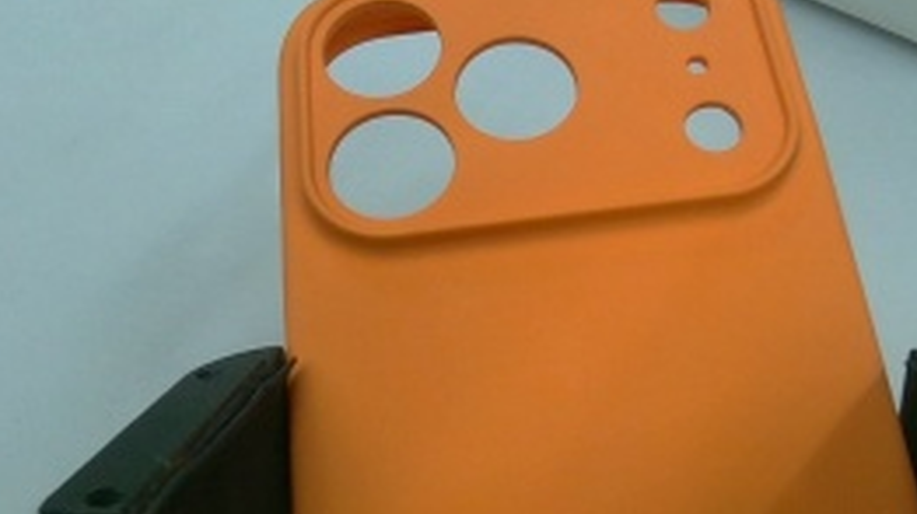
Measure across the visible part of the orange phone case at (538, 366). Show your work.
Real size ≈ 6.4 cm
Opposite edges: (296, 378), (876, 351)
Apparent size = √((876 - 296)² + (378 - 351)²) = 581 px
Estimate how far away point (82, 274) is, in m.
0.190
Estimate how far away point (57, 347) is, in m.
0.180
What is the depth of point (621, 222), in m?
0.087
